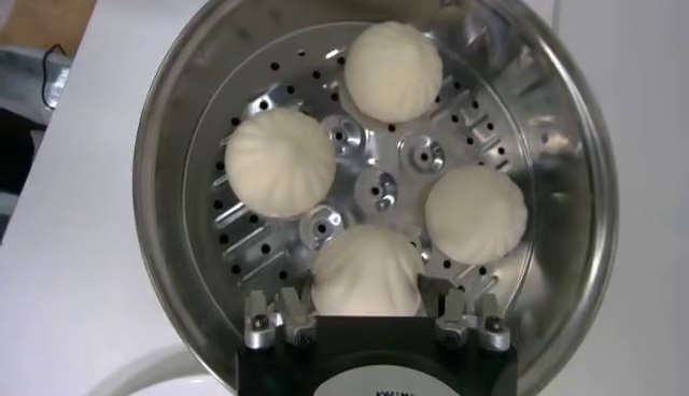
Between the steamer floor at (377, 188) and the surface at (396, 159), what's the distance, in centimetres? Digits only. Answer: 3.0
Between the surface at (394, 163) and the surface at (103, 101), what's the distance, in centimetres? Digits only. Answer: 33.8
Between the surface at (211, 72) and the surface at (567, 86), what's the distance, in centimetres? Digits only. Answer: 24.9
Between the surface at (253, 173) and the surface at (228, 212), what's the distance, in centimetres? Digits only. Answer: 4.7
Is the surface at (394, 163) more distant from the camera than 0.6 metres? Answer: no
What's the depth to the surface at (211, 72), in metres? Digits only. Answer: 0.240
